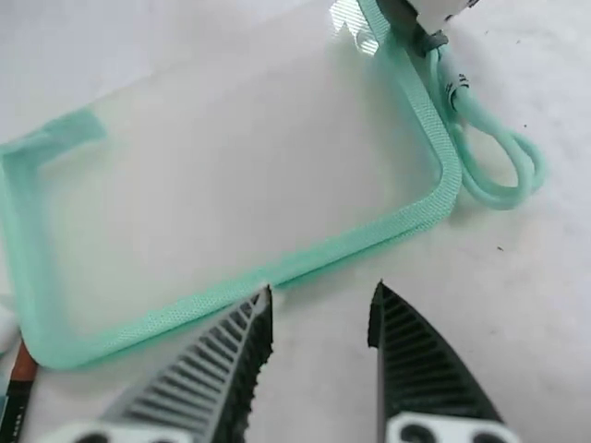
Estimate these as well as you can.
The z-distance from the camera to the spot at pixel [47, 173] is 26.1 centimetres.
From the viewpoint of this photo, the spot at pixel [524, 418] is 17.6 centimetres away.
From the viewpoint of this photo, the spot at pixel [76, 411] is 21.1 centimetres away.
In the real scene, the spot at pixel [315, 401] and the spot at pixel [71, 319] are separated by 13.9 centimetres, point to point.
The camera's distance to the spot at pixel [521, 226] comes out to 19.8 centimetres.
